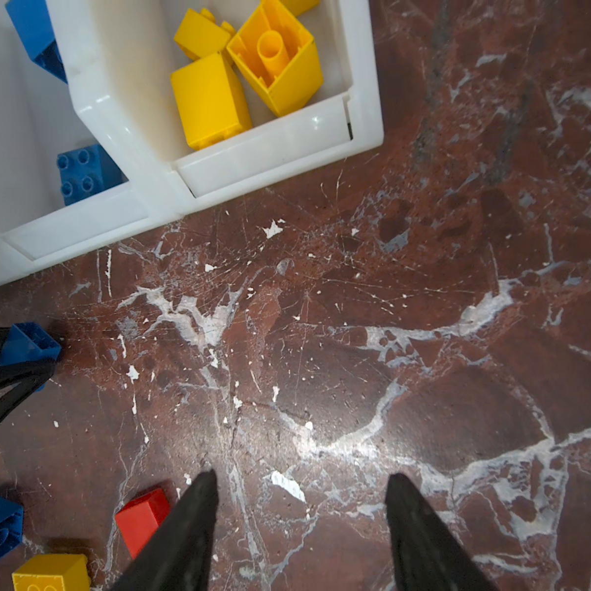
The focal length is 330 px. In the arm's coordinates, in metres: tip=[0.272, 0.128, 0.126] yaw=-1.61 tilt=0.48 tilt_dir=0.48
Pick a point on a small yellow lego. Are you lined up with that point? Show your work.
Small yellow lego: at (206, 84)
Going straight down, the gripper lands at: (341, 372)
Offset right in the image ≈ -0.070 m
Offset up in the image ≈ 0.154 m
Image right, in the arm's axes = (cos(yaw), sin(yaw)) = (cos(-1.61), sin(-1.61)) = (-0.039, -0.999)
Image up, in the arm's axes = (-sin(yaw), cos(yaw)) = (0.999, -0.039)
Move = offset right × image right + offset up × image up = -0.070 × (-0.039, -0.999) + 0.154 × (0.999, -0.039) = (0.157, 0.064) m
Target = tip + move = (0.272, 0.128) + (0.157, 0.064) = (0.429, 0.192) m
Distance to move = √(0.157² + 0.064²) = 0.170 m
Lined up (within 0.02 m)? 0.170 ≥ 0.02, so no
